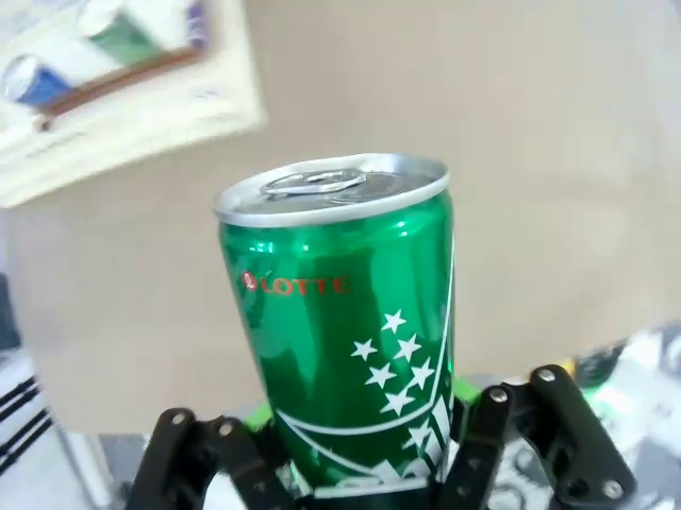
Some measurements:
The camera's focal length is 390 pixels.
the surface at column 263, row 168 distance to camera: 0.418 m.
the green can near column 347, row 329 depth (from camera): 0.082 m.
straight-line distance the surface at column 420, row 80 to the green can near column 347, row 329: 0.421 m.
distance between the surface at column 31, row 208 and the surface at column 95, row 37: 0.265 m.
nearer the camera, the surface at column 31, row 208 or the surface at column 95, row 37: The surface at column 95, row 37.
greater camera distance (the surface at column 353, row 309, the surface at column 403, row 131): The surface at column 403, row 131.
measured depth of the surface at column 267, row 154: 0.417 m.
the surface at column 420, row 80 z-depth: 0.421 m.
